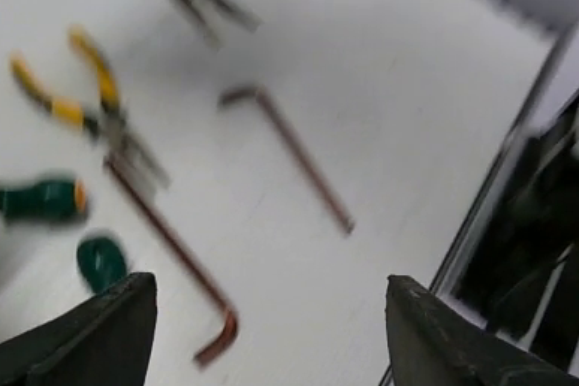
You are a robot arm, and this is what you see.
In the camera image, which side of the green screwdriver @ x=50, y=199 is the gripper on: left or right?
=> right
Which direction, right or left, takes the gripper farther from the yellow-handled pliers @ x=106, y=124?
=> right
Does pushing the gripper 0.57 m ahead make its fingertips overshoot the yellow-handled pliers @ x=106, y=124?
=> yes
